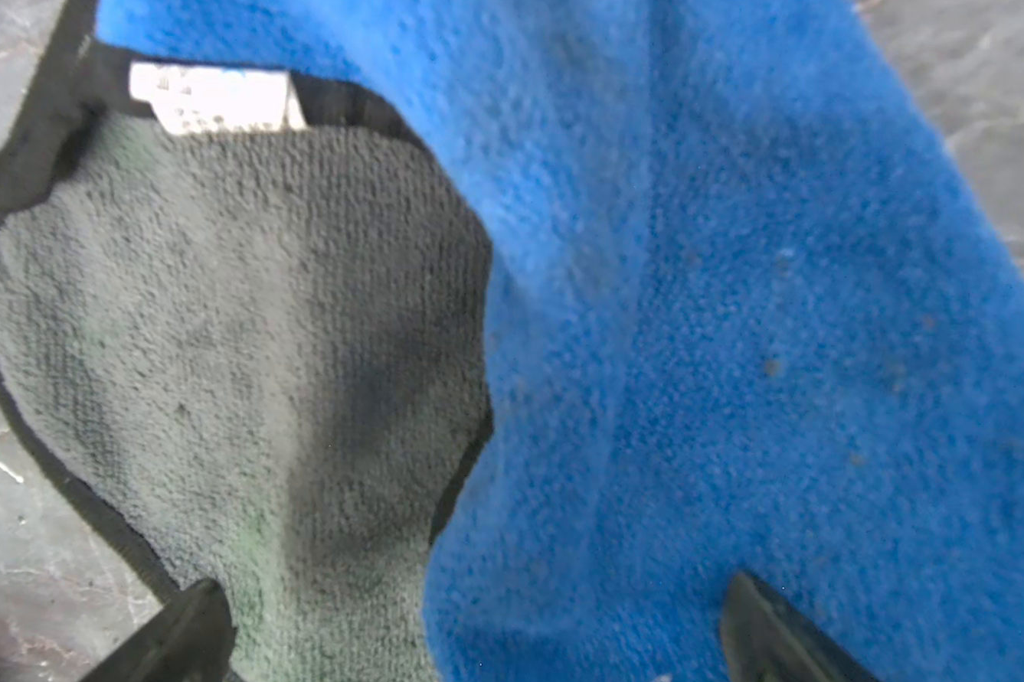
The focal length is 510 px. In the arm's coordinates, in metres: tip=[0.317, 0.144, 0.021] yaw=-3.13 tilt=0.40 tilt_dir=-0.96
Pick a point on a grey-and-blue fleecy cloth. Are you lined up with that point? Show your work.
Grey-and-blue fleecy cloth: at (787, 386)
Spot straight below the gripper: (482, 601)
Gap right in the image ≈ 0.049 m
Gap up in the image ≈ 0.040 m
Image right, in the arm's axes = (cos(yaw), sin(yaw)) = (cos(-3.13), sin(-3.13)) = (-1.000, -0.012)
Image up, in the arm's axes = (-sin(yaw), cos(yaw)) = (0.012, -1.000)
Move = gap right × image right + gap up × image up = 0.049 × (-1.000, -0.012) + 0.040 × (0.012, -1.000) = (-0.049, -0.041) m
Target = tip + move = (0.317, 0.144) + (-0.049, -0.041) = (0.268, 0.103) m
Length of the move = √((-0.049)² + (-0.041)²) = 0.064 m
Lined up (within 0.02 m)? 0.064 ≥ 0.02, so no
